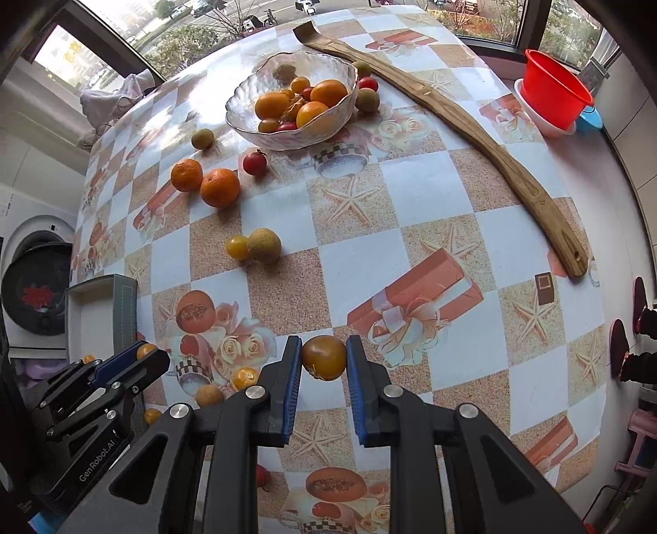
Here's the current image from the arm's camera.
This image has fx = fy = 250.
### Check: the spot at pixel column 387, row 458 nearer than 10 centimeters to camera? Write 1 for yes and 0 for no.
0

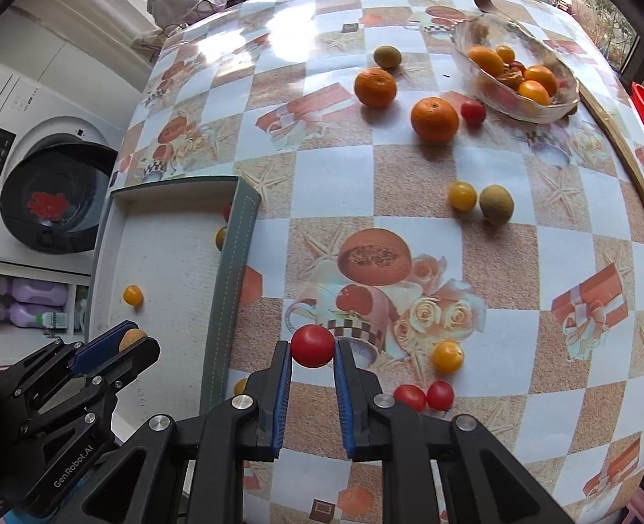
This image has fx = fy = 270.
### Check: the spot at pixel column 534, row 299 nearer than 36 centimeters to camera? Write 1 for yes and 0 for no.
1

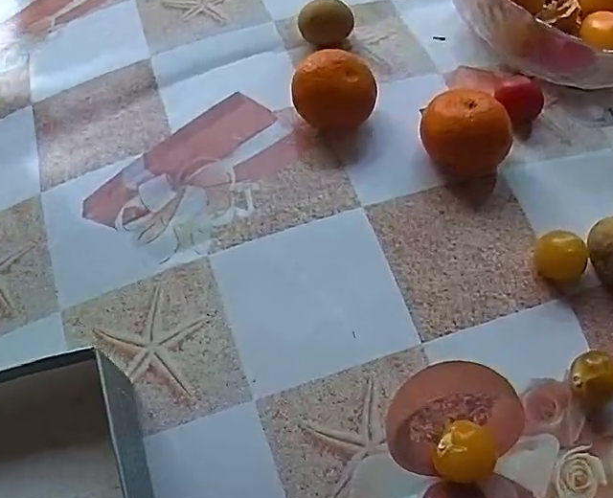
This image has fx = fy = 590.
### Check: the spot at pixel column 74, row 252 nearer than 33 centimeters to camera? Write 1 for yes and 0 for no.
1

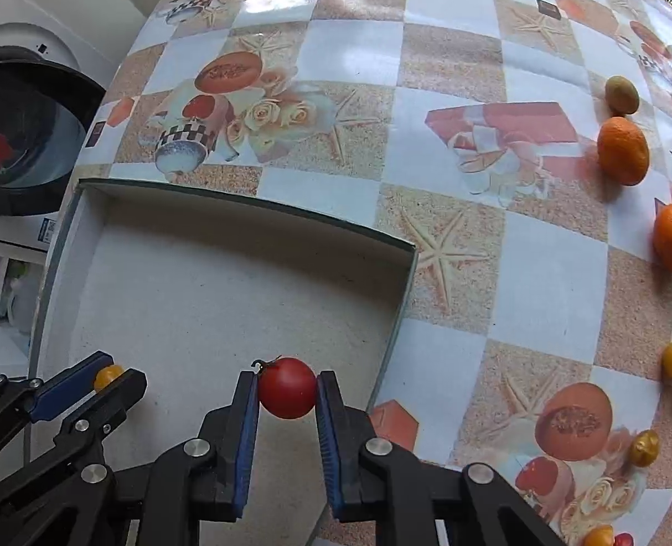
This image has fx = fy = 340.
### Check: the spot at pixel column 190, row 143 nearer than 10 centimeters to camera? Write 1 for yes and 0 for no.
0

